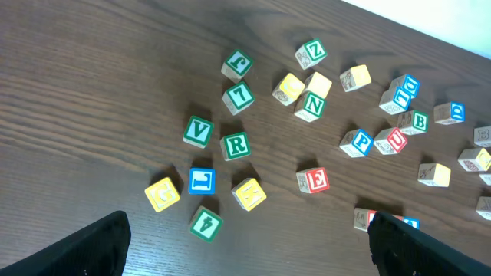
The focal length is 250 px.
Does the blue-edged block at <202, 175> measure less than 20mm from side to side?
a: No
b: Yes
a
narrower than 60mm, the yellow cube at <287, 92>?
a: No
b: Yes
b
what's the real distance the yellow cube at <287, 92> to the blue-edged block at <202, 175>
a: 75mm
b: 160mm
b
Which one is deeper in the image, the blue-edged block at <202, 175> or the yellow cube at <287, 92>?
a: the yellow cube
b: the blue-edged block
a
